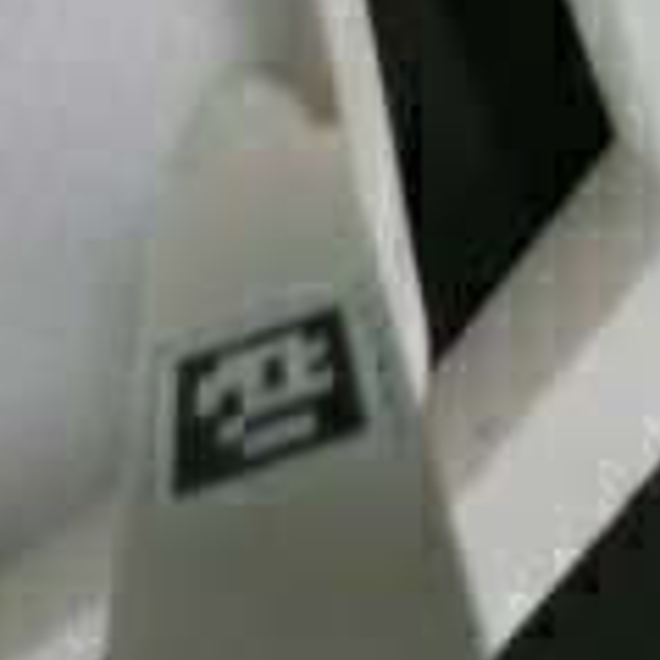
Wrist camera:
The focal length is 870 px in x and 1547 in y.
Point (585, 418) is at a depth of 15.9 cm.
Relative to the camera, point (468, 424) sits at a depth of 16.8 cm.
Seen from the camera, point (391, 202) lies at a depth of 14.5 cm.
